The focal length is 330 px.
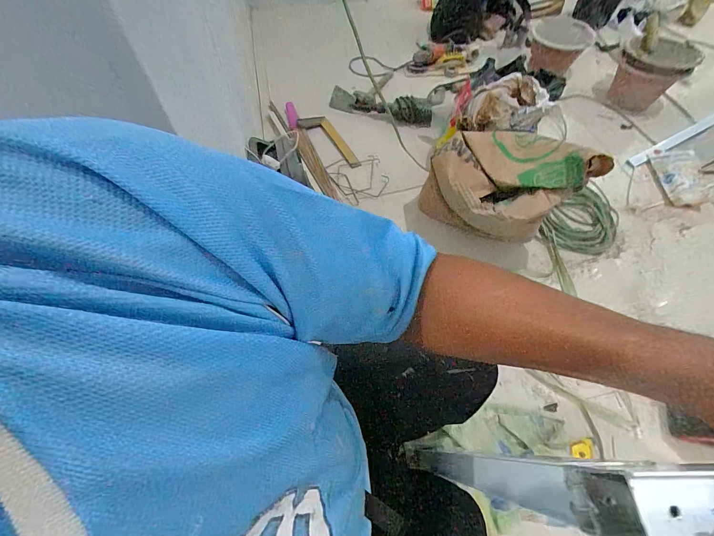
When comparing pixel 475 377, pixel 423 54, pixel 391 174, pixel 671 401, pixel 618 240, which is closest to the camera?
pixel 671 401

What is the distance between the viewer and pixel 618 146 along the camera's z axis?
130.1 cm

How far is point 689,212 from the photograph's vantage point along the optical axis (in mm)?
1052

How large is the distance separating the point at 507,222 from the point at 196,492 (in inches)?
31.88

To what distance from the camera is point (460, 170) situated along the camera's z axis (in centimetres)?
87.4

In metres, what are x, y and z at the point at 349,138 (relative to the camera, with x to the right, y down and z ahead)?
(-0.034, -0.591, 1.518)

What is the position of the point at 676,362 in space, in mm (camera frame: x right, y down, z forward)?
(197, 58, 205)

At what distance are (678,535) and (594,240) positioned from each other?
1.051 metres

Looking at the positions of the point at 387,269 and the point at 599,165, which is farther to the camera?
the point at 599,165

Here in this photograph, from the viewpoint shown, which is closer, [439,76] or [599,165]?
[599,165]

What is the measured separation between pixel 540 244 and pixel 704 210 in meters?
0.566

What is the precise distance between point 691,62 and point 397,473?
1.611m

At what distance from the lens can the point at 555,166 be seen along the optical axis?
807 mm

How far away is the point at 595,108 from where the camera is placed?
1.320m

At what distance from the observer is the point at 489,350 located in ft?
0.954

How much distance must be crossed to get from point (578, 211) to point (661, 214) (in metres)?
0.286

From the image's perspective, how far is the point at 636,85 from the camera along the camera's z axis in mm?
1231

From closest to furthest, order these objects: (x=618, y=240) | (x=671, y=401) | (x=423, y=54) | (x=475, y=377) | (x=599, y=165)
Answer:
1. (x=671, y=401)
2. (x=475, y=377)
3. (x=599, y=165)
4. (x=618, y=240)
5. (x=423, y=54)

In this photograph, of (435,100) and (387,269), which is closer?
(387,269)

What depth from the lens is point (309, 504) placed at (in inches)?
9.52

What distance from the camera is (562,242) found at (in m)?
1.014

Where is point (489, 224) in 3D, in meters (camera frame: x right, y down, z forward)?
(0.329, -0.107, 0.829)

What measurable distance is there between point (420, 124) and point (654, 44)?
2.884ft
